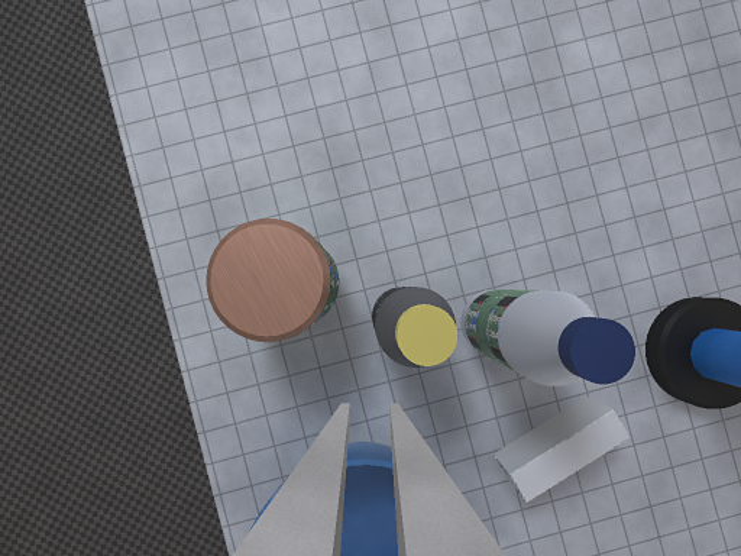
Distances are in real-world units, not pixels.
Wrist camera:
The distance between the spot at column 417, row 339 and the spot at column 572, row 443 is 7.6 in.
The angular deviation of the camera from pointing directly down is 2°.
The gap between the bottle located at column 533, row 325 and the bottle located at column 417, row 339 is 1.0 in.
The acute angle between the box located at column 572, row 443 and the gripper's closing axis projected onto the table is 31°.
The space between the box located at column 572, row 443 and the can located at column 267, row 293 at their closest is 7.1 in.
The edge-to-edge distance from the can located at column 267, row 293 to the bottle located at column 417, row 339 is 1.2 in.
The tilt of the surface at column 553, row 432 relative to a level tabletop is 90°.
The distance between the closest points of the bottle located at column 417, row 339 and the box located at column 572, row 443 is 4.5 in.
